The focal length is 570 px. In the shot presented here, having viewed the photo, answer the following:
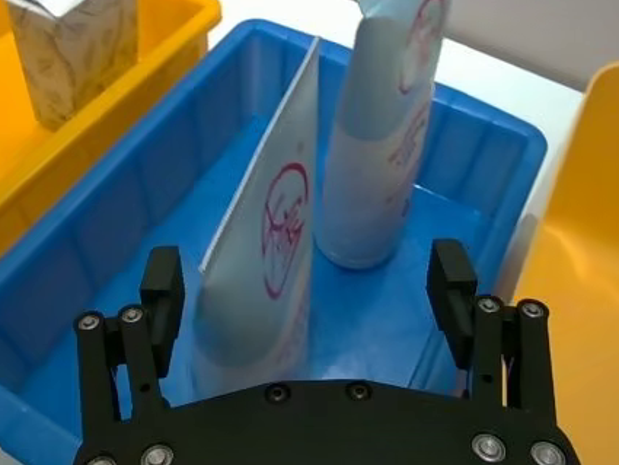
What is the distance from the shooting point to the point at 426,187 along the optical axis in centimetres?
34.4

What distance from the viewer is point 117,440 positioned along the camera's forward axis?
0.375 feet

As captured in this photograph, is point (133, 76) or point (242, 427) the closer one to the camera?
point (242, 427)

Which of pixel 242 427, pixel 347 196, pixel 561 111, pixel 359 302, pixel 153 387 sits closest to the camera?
pixel 242 427

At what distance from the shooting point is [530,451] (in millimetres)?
115

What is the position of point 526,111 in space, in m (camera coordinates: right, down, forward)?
(0.153, -0.086, 0.405)

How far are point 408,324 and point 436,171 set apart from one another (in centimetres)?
9.1

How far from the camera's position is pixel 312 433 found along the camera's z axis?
11.3 centimetres

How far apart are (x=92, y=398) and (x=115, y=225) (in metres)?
0.14

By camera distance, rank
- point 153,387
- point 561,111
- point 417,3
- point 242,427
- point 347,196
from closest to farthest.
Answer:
point 242,427 → point 153,387 → point 417,3 → point 347,196 → point 561,111

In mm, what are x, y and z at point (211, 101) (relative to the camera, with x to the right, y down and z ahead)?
(-53, -71, 304)

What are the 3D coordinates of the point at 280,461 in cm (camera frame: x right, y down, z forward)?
(-0.6, 4.2, 10.8)

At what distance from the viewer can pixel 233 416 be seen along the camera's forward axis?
117mm

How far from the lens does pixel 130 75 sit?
278mm

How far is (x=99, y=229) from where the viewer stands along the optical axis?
0.25 meters

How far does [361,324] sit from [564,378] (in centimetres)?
10.1

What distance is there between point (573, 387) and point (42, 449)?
236 mm

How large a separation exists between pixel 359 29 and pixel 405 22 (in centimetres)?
1.7

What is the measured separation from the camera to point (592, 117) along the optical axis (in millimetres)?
272

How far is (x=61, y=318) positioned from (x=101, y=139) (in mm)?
85

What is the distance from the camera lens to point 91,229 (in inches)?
9.72

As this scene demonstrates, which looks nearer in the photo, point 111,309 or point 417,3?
point 417,3

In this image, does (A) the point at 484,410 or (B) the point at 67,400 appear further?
(B) the point at 67,400
